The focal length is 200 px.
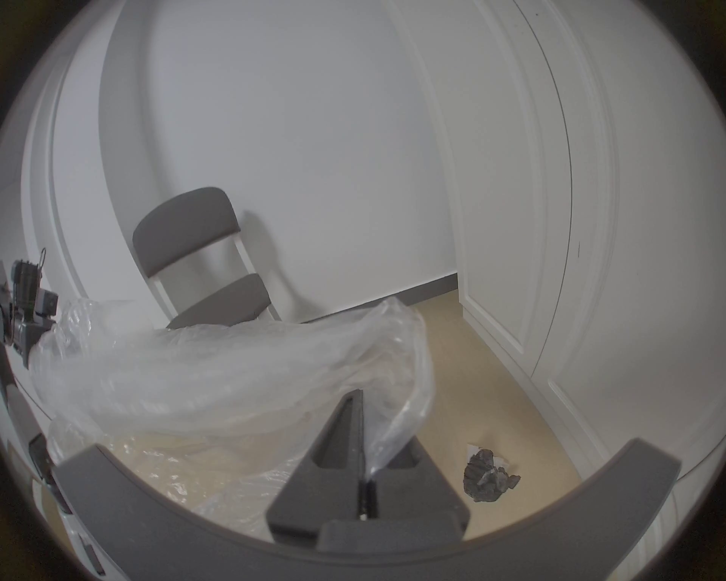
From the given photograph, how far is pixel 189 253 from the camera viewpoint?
1.702ft

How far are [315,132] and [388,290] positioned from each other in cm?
71.6

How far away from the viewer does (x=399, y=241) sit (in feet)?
2.632

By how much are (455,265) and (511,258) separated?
0.533 m

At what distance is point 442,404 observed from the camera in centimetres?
49.6

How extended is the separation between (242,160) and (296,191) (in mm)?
255

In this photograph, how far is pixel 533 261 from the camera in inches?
11.78

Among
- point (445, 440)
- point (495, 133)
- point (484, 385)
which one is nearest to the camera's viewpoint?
point (495, 133)

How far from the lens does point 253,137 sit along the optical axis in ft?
1.787

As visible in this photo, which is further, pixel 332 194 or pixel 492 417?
pixel 332 194

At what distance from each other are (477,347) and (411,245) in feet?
1.583

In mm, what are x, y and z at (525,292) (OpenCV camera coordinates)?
(350, 1, 346)

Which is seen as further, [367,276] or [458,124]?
[367,276]

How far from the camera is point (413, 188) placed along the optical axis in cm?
70.8

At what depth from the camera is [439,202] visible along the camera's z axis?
74.1 cm

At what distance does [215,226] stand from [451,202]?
0.772m

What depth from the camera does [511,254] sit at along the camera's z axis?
1.181 feet

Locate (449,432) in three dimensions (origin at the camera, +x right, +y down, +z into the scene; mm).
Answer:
(226, 368, 419)

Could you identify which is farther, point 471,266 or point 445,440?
point 471,266

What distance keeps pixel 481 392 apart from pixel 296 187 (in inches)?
36.52

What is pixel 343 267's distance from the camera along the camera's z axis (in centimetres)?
82.7

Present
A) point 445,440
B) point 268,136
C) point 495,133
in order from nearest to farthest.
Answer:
point 495,133
point 445,440
point 268,136

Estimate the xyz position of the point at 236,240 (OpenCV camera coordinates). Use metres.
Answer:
(-0.458, -0.186, 0.613)
